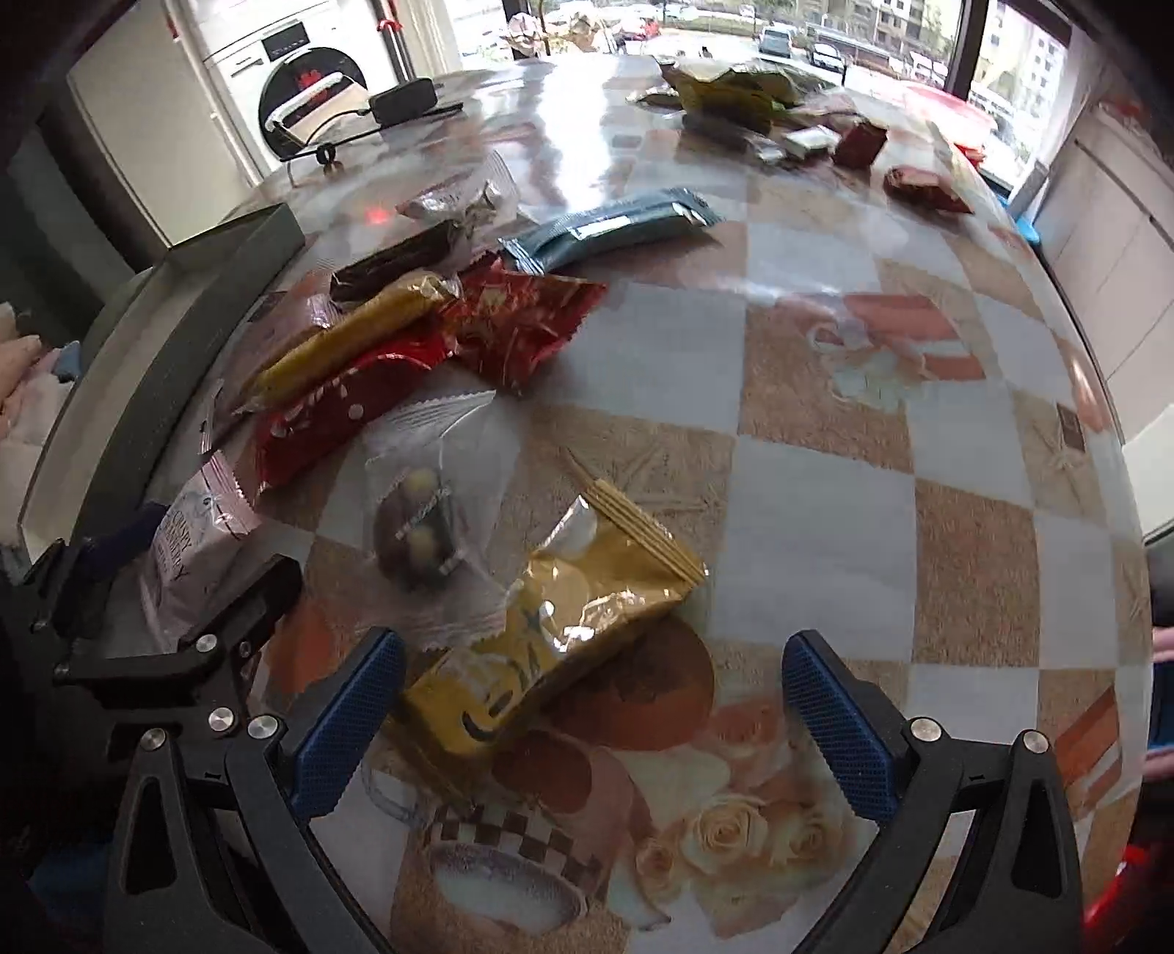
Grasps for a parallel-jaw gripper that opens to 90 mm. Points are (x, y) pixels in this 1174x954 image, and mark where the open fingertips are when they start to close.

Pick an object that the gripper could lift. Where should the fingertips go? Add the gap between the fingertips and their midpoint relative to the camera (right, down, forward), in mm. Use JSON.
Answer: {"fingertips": [[354, 594], [503, 490]], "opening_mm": 56, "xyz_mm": [-48, 12, 125]}

